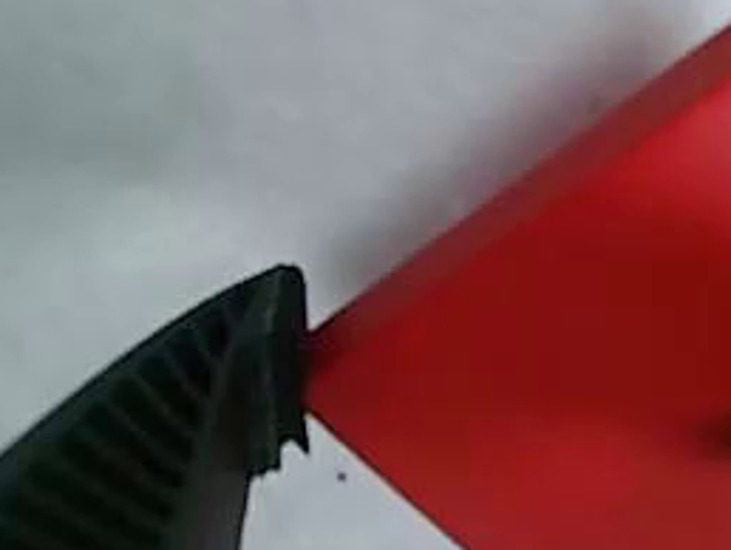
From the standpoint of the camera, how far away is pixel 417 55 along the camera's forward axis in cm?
13.2

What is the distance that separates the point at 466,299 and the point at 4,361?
60 millimetres

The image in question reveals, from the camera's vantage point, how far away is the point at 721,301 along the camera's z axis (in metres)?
0.119

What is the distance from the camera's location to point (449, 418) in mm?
128

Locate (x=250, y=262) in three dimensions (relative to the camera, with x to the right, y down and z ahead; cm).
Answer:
(-1.3, -0.1, 14.5)

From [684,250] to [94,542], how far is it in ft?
0.188

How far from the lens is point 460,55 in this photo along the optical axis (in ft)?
0.433

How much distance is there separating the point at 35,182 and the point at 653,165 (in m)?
0.067

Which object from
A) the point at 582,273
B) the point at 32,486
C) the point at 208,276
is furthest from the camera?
the point at 208,276

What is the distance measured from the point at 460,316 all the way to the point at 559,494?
0.081ft

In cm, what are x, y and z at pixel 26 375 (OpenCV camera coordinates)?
(-3.9, 1.1, 15.2)

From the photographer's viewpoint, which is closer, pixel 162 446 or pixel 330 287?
pixel 162 446

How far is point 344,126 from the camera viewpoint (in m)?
0.136

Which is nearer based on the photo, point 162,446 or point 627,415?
point 162,446

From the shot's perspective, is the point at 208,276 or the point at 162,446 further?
the point at 208,276

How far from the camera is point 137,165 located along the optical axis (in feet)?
0.453

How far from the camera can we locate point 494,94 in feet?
0.443

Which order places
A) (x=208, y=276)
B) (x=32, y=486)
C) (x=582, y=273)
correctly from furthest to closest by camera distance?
1. (x=208, y=276)
2. (x=582, y=273)
3. (x=32, y=486)

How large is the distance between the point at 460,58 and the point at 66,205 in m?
0.046

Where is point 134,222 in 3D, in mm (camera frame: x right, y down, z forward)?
(-25, -6, 141)

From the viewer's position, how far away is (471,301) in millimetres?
120

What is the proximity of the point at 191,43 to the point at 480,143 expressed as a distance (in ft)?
0.108

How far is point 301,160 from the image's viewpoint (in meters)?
0.138
